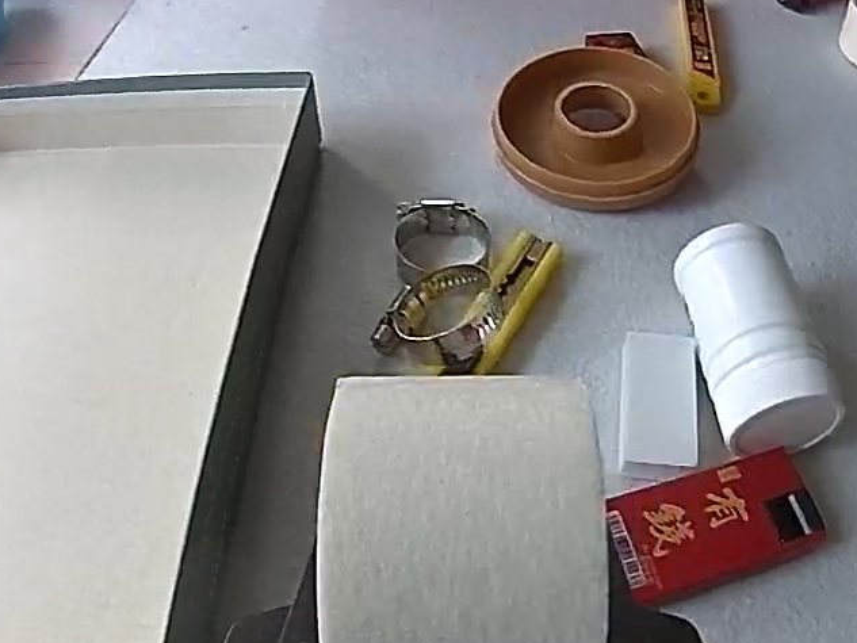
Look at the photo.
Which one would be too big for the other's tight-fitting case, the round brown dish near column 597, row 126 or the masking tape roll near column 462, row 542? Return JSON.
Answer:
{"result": "the round brown dish"}
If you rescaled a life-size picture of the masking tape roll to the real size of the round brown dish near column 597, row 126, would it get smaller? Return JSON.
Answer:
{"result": "no"}
